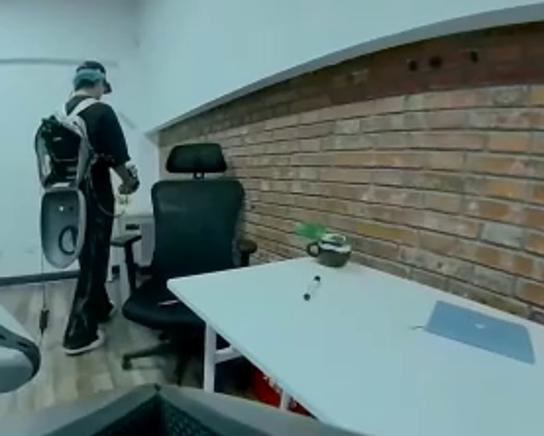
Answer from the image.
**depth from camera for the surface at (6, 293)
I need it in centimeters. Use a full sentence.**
From where the picture was taken, the surface at (6, 293) is about 181cm away.

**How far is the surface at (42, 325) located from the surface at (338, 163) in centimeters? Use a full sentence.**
The direct distance between the surface at (42, 325) and the surface at (338, 163) works out to 202cm.

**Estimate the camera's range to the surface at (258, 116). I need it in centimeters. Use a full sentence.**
The surface at (258, 116) has a depth from the camera of 155cm.

